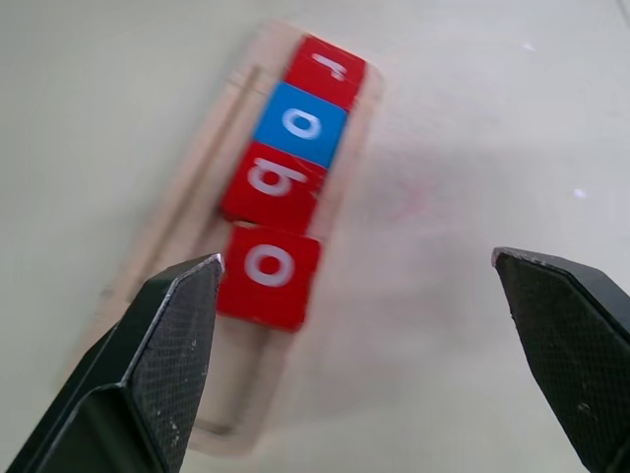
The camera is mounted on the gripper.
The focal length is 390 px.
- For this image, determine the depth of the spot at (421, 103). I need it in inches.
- Approx. 7.1 in
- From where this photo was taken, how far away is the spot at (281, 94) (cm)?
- Approx. 15.6 cm
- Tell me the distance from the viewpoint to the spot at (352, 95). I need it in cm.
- Approx. 17.1 cm
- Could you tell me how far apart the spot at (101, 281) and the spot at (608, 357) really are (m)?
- Approx. 0.130 m
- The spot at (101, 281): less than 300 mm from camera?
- Yep
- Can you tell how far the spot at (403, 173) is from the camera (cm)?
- Approx. 16.4 cm
